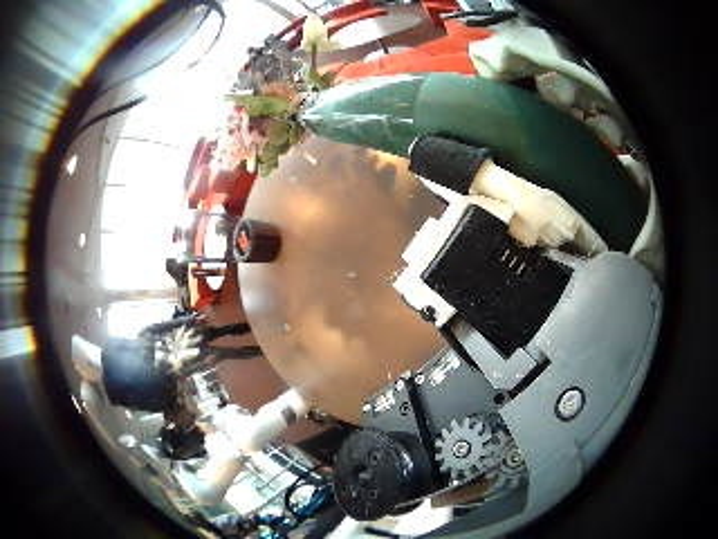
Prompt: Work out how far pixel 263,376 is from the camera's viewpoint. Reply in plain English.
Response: That's 181 cm.

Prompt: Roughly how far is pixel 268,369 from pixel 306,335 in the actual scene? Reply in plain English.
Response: I'd say 196 cm.

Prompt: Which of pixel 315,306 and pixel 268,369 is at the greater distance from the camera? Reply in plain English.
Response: Pixel 268,369 is further away.

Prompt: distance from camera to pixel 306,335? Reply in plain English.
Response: Somewhere near 41 cm.

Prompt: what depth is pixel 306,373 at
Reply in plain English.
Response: Looks like 42 cm.

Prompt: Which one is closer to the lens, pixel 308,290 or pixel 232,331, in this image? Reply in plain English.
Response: Pixel 308,290, it seems.

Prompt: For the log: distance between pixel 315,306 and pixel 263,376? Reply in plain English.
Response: My estimate is 224 cm.

